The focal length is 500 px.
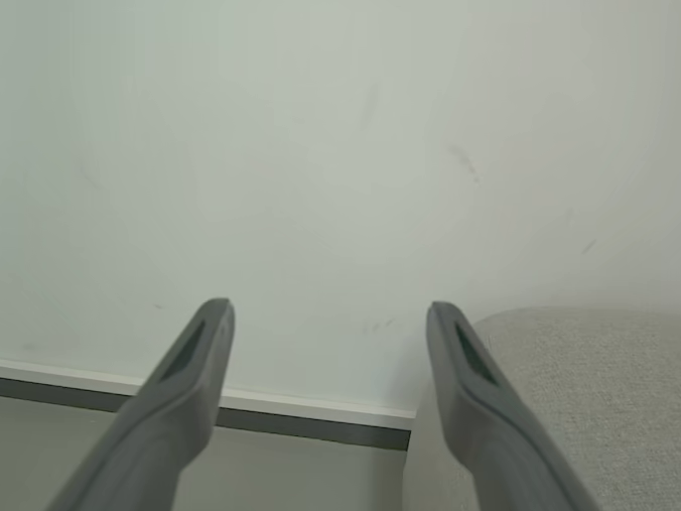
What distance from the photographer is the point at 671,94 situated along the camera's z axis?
1.622ft

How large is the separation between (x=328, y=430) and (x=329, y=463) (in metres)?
0.05

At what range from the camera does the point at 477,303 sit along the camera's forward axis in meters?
0.61

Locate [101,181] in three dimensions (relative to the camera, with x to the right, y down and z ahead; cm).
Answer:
(-28.3, -8.7, 58.4)

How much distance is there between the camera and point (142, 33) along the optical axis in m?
0.51

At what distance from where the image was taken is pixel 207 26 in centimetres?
50.4

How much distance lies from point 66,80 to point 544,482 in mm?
613

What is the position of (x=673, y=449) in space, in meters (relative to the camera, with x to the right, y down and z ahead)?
(0.201, 0.117, 0.288)

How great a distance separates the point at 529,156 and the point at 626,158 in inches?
3.96

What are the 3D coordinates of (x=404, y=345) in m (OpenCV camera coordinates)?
(0.083, 0.119, 0.649)

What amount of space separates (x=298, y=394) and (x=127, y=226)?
324 mm

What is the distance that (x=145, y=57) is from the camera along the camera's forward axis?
52.1 centimetres

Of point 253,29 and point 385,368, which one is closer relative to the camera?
point 253,29

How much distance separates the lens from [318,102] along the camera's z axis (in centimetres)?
52.7

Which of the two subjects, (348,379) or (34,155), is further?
(348,379)

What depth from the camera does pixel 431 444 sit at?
41.4 cm

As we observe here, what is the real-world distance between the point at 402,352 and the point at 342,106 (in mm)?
322

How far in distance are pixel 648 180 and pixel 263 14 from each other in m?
0.44

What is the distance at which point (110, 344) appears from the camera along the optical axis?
0.69m

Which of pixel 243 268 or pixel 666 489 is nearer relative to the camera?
pixel 666 489

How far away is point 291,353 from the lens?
2.200 ft

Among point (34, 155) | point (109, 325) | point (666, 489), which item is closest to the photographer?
point (666, 489)

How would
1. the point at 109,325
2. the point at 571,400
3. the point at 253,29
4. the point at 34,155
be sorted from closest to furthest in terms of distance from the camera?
the point at 571,400
the point at 253,29
the point at 34,155
the point at 109,325
